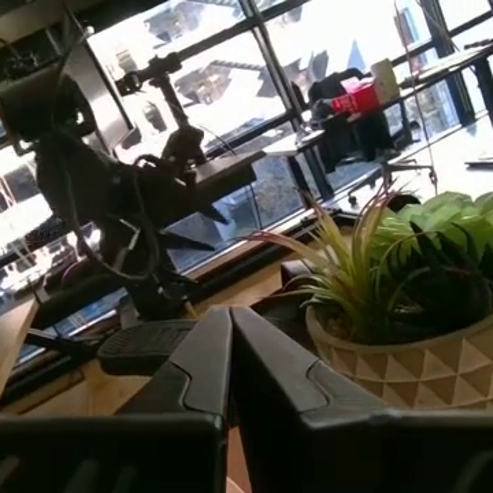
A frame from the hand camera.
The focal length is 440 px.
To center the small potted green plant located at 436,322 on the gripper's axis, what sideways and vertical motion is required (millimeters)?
right 111 mm, down 57 mm
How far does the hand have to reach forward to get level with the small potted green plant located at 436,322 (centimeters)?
around 9.7 cm
